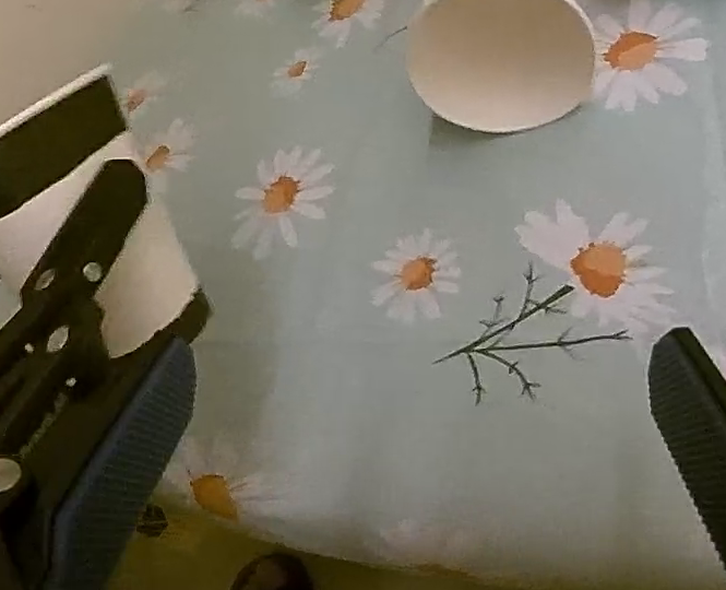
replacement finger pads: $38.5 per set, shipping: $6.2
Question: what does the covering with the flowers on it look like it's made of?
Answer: It looks like a thin sheet of fabric or plastic, like a tablecloth.

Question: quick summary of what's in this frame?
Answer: Two dark gripper fingers reach over a pale blue-green daisy-print cloth, with a round white cup-like object at the top and a white object with dark bands at the left.

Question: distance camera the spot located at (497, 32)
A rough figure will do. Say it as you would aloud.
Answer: two hundred twenty-eight millimetres

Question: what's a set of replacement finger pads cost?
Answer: A set of replacement finger pads costs $38.5.

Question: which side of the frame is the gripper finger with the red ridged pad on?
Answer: There's a ridged finger pad on the left, but it's blue rather than red.

